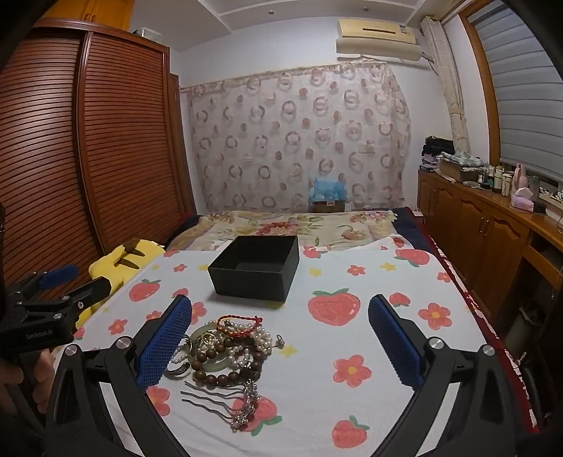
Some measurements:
Of the spot at 400,324 and the spot at 378,343, which is a longer way from the camera?
A) the spot at 400,324
B) the spot at 378,343
B) the spot at 378,343
I'm trying to tell which is farther from the camera, the spot at 294,291 or the spot at 174,214.
A) the spot at 174,214
B) the spot at 294,291
A) the spot at 174,214
Would the spot at 445,128 be more than 3 meters from the camera in this shot?
A) No
B) Yes
A) No
Estimate the distance that separates the spot at 400,324 and the spot at 378,343.
A) 0.04 meters
B) 0.11 meters
C) 0.07 meters
D) 0.20 meters
D) 0.20 meters
Tell me the distance from the viewpoint to the spot at 176,104.
A) 6.88 meters
B) 1.84 meters
C) 3.56 meters
B) 1.84 meters
What's the camera's distance to the spot at 345,103?
A) 1.76 meters
B) 2.86 meters
A) 1.76 meters
